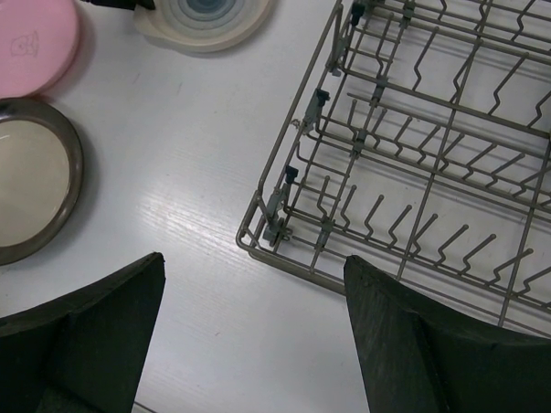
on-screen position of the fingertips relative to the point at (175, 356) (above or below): above
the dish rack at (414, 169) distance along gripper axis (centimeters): 24.1
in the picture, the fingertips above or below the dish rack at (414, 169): below
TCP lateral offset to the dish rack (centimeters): right 18.2
